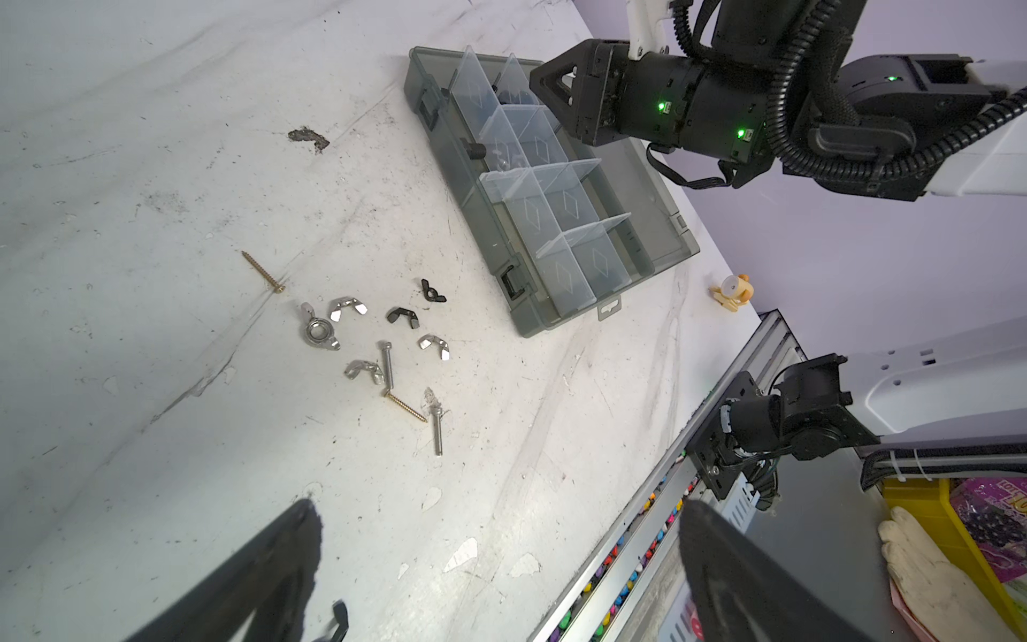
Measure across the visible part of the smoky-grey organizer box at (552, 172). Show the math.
Real size ≈ 31.4 cm
Endpoints: (497, 57), (618, 309)
Size in the image = √((618 − 497)² + (309 − 57)²) = 280 px
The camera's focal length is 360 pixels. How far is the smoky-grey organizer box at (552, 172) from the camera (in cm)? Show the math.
Depth = focal length × real size ÷ size in the image = 360 × 31.4 ÷ 280 = 40.4 cm
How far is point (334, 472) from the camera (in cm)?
25.3
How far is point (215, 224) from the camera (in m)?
0.267
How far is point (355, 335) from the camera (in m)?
0.290
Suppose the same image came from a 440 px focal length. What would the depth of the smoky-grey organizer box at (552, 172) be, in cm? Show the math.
Depth = focal length × real size ÷ size in the image = 440 × 31.4 ÷ 280 = 49.3 cm
